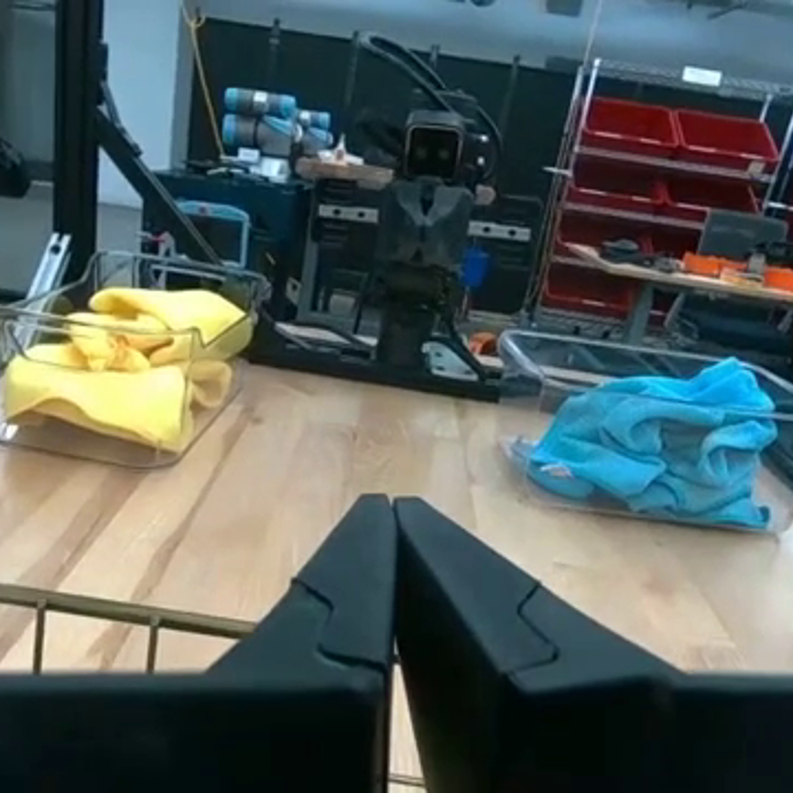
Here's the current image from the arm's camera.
If I'm looking through this camera, how far away is the blue towel? Answer in a sentence. I'd estimate 532 millimetres.
how wide the blue towel is? Tell me briefly. roughly 107 millimetres
